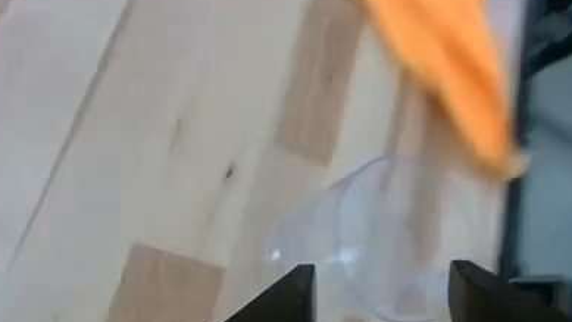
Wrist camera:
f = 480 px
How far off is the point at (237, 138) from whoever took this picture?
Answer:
0.267 m
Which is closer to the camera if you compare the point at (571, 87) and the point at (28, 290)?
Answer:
The point at (28, 290)
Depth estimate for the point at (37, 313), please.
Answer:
0.210 m
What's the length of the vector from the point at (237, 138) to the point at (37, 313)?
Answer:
0.125 m
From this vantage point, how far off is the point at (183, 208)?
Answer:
0.245 m
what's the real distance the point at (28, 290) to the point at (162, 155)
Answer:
0.084 m
